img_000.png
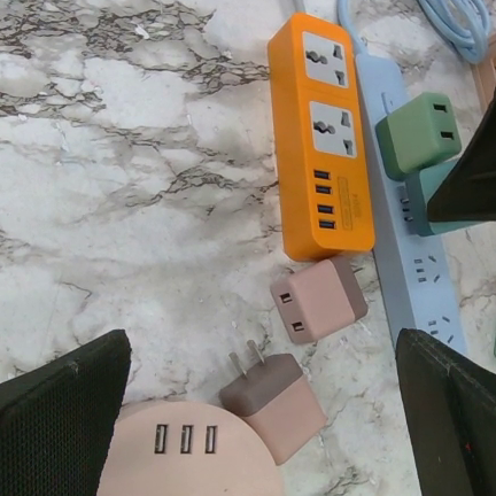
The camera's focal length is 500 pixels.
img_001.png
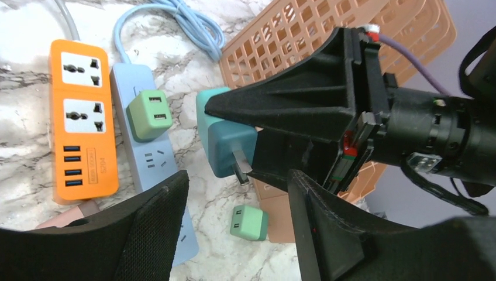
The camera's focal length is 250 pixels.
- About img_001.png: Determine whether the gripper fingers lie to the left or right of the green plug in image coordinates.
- right
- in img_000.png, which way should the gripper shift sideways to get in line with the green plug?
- right
